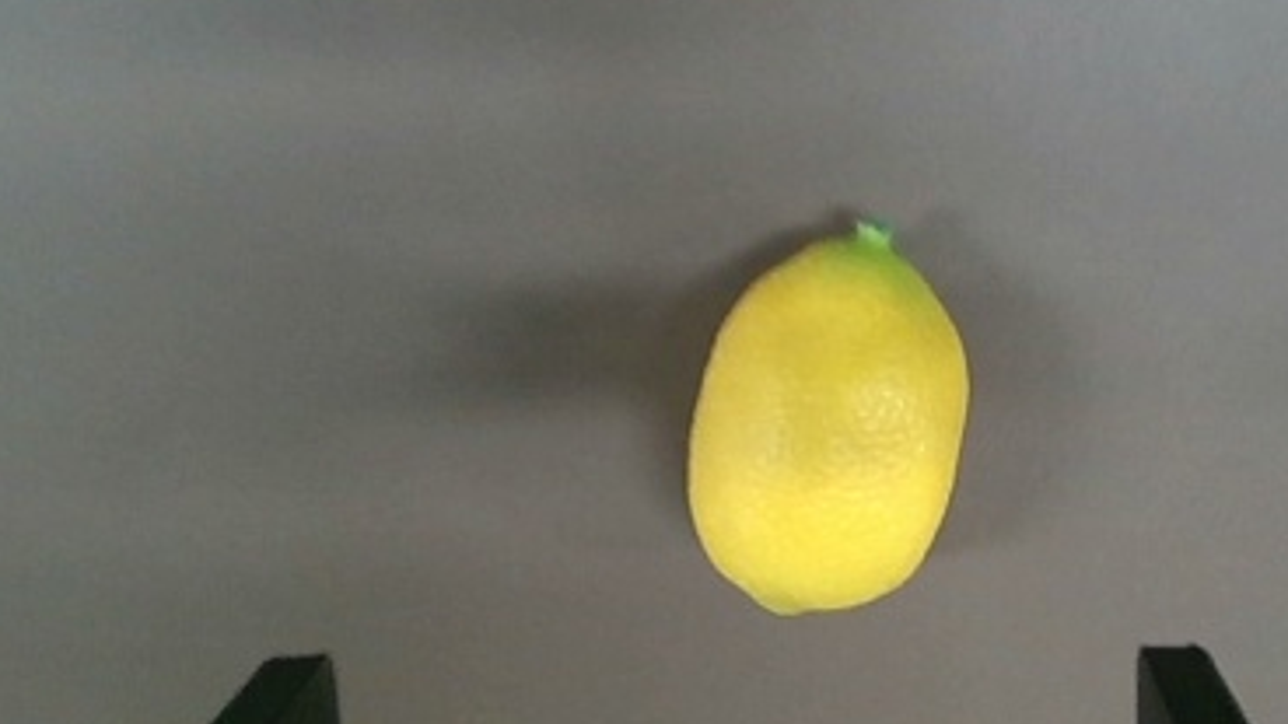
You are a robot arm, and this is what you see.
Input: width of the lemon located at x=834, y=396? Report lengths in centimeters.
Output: 5.6 cm
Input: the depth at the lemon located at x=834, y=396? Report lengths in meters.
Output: 0.278 m
